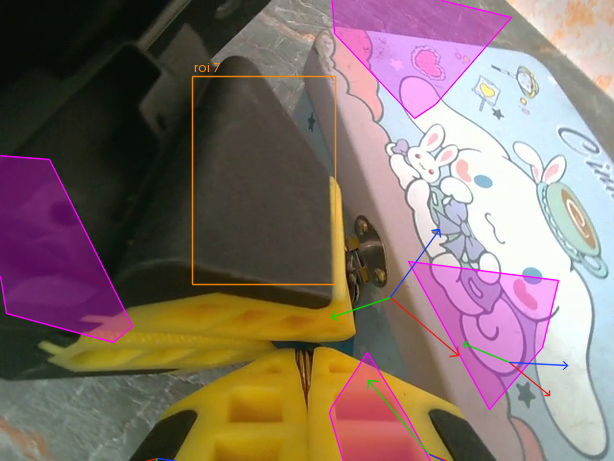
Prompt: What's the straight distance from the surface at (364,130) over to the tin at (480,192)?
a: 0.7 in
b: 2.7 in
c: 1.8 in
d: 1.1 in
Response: c

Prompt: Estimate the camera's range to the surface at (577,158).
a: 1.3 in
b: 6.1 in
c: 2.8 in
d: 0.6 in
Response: b

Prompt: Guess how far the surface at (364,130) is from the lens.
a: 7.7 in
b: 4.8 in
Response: b

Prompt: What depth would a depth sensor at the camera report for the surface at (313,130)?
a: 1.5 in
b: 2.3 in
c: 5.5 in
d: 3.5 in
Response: c

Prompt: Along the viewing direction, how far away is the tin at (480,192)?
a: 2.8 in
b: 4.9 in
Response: b

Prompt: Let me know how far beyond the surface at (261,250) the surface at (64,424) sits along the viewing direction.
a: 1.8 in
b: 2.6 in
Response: b

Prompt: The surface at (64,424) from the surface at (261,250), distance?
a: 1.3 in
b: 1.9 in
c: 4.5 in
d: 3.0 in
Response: c

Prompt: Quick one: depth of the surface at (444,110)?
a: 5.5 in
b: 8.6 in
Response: a

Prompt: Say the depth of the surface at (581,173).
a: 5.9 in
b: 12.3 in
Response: a

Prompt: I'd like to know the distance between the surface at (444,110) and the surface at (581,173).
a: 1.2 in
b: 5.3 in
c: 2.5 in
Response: c

